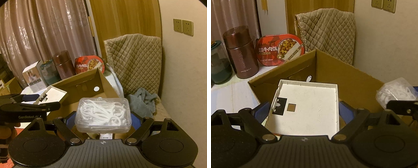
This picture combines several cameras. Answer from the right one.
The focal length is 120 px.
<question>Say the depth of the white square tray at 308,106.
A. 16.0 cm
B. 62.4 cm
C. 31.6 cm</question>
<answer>A</answer>
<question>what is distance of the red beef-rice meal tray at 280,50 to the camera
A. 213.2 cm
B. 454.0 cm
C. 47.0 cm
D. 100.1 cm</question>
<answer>C</answer>
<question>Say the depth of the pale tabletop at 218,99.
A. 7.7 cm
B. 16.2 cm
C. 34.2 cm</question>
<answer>C</answer>
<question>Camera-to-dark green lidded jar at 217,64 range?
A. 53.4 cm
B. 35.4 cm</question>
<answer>B</answer>
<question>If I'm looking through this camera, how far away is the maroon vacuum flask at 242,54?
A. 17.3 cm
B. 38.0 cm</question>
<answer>B</answer>
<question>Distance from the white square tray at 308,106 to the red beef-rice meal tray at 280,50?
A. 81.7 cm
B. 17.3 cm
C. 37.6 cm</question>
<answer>C</answer>
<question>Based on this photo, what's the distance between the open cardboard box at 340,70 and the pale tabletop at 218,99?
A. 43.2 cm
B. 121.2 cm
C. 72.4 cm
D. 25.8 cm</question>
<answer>A</answer>
